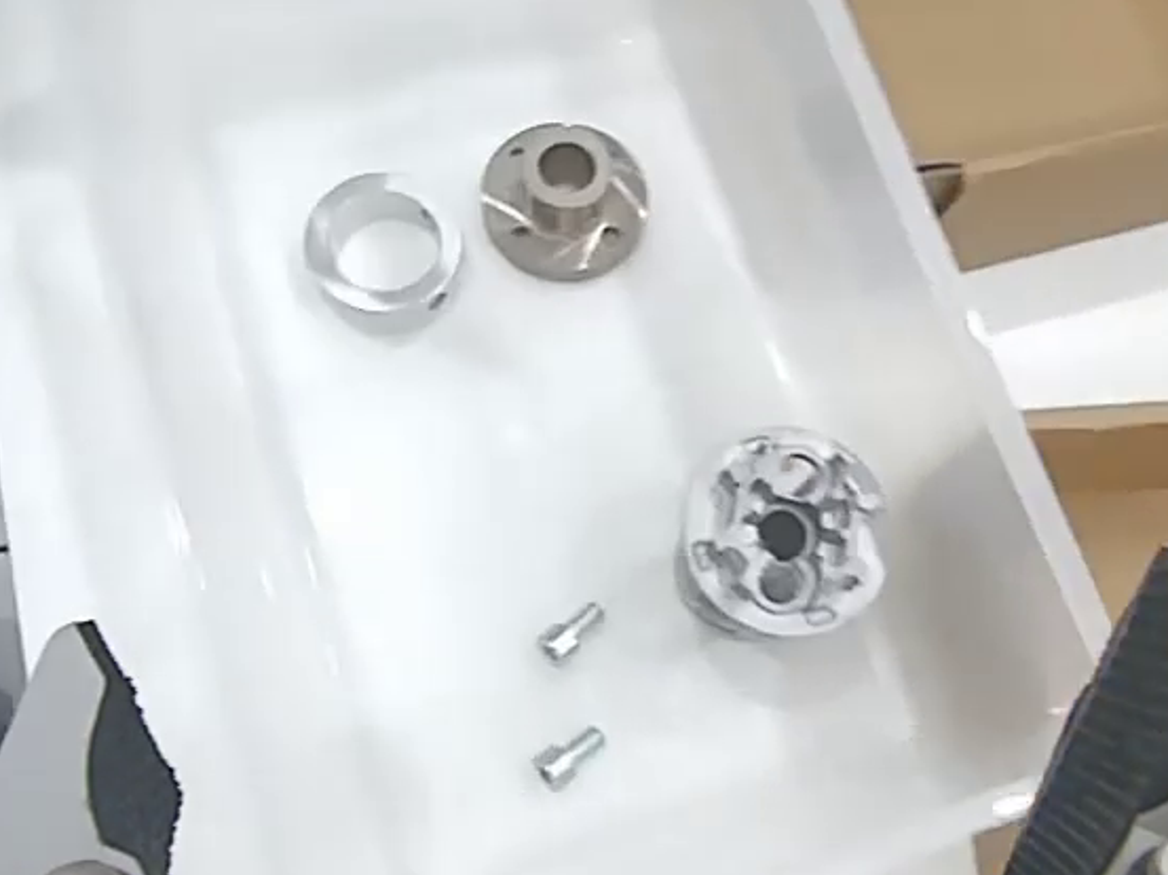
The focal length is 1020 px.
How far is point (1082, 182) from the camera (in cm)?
31.2
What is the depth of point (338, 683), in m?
0.299
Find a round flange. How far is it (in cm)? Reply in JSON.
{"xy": [562, 193], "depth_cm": 34.0}
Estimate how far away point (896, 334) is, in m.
0.268
